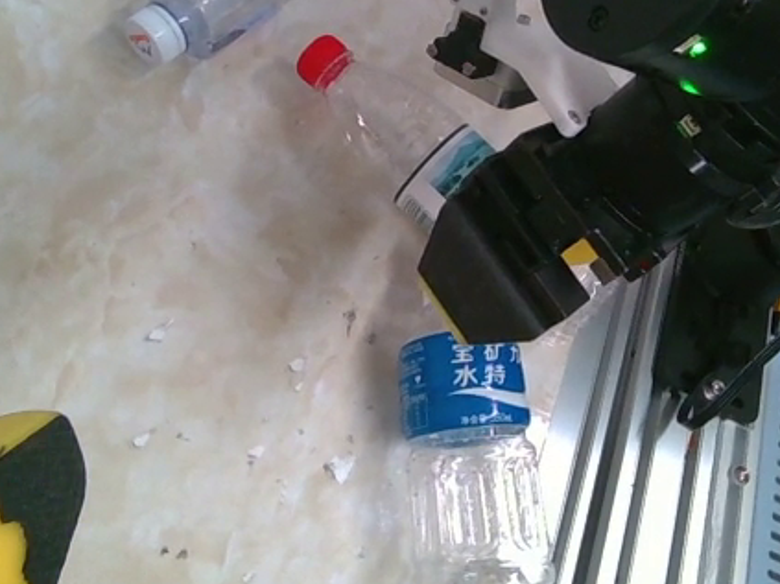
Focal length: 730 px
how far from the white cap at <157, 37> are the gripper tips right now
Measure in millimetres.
366mm
